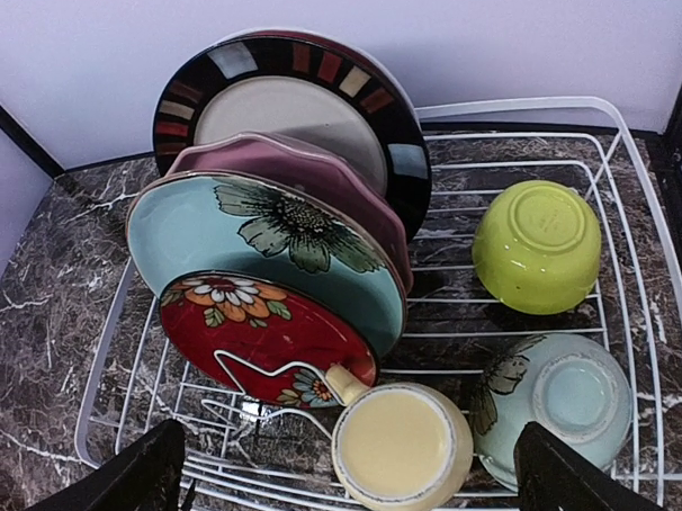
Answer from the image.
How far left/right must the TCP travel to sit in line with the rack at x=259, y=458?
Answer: Left by 7.8 cm
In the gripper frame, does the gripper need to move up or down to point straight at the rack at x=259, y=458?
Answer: Down
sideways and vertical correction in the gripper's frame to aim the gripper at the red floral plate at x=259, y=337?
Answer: Left by 6.2 cm; down by 7.1 cm
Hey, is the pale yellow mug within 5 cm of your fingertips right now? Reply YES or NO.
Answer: NO
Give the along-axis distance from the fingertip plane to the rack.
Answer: 12.7 cm
